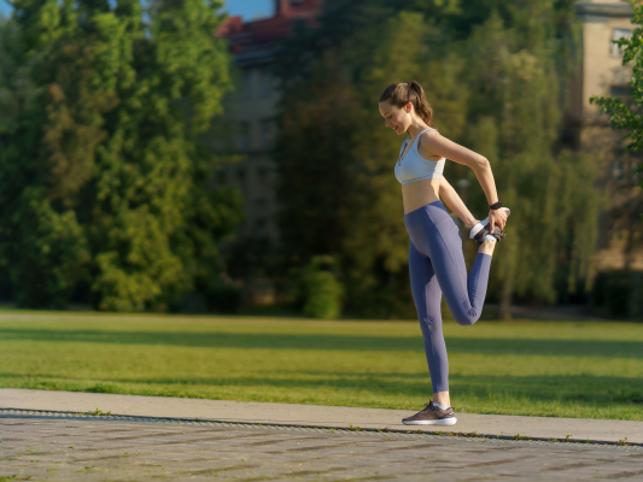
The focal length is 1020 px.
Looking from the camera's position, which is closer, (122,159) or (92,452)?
(92,452)

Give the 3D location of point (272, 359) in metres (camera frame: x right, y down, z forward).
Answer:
(-0.96, 2.30, 19.72)

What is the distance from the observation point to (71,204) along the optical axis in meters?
50.7

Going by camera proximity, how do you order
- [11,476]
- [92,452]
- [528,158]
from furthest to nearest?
[528,158] → [92,452] → [11,476]

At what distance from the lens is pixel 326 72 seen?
54511mm

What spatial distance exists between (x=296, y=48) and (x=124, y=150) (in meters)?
14.4

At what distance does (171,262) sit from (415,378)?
35.9 metres

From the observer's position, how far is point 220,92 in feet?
172

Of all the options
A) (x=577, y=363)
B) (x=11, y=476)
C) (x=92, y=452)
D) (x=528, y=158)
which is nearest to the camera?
(x=11, y=476)

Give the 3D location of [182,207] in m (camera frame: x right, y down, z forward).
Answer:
(-7.00, -1.67, 51.36)

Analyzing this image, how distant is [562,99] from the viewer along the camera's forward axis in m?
50.5

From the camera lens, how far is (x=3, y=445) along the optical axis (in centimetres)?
627

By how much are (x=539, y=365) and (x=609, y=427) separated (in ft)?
41.1

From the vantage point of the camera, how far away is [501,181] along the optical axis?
48.0 metres

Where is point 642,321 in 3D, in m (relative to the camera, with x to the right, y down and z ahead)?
(17.09, 4.27, 54.62)

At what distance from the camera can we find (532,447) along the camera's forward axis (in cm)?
637

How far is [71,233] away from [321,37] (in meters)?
19.5

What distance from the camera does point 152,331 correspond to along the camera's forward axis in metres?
31.4

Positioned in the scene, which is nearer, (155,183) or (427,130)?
(427,130)

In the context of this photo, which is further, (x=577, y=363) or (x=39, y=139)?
(x=39, y=139)

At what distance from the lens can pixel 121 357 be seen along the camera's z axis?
1899 centimetres

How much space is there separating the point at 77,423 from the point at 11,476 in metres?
2.49

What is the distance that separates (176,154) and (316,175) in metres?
8.29
